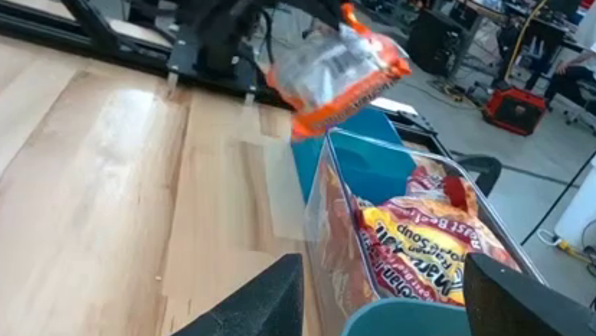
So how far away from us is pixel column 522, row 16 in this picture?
Around 12.4 feet.

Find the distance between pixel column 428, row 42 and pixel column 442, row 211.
Around 14.5 feet.

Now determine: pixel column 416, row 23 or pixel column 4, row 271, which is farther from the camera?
Pixel column 416, row 23.

